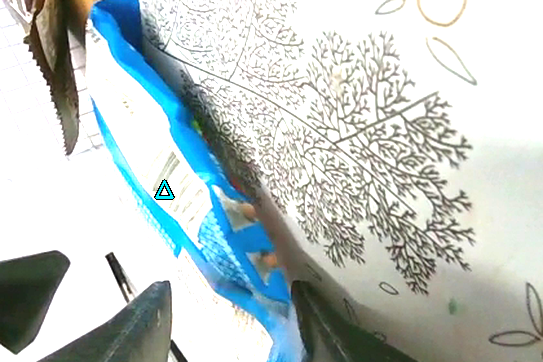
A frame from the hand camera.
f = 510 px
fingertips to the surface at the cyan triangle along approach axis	27 mm
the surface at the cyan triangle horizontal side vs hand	left
